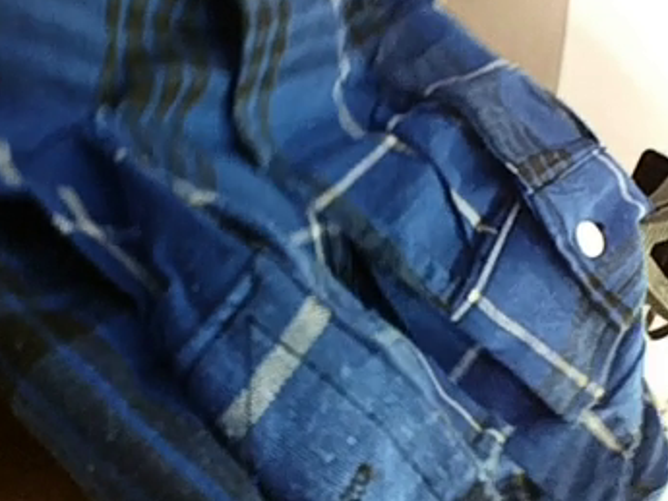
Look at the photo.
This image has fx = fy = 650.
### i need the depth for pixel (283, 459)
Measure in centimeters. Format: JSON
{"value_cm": 10.1}

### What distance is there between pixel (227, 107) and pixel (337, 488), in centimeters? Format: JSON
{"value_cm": 10.6}

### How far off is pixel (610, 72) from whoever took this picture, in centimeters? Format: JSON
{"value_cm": 71.0}

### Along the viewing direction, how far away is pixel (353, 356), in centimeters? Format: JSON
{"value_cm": 11.4}

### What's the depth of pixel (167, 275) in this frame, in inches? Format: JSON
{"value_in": 4.5}

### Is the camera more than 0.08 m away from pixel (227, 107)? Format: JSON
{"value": true}

